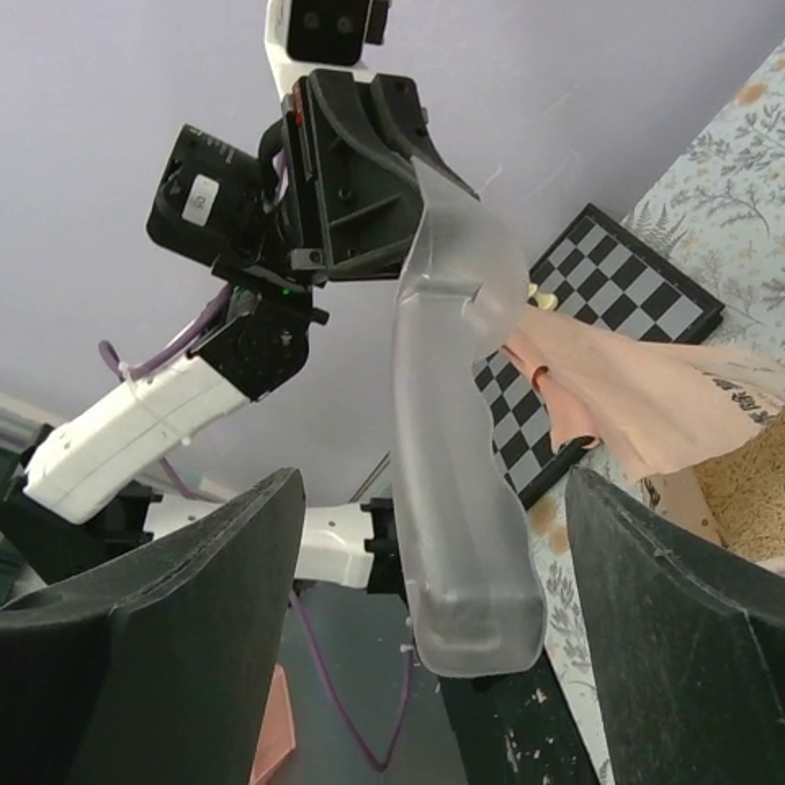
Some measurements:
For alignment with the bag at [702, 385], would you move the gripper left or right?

The answer is right.

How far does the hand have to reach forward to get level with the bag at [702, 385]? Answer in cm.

Approximately 11.6 centimetres.

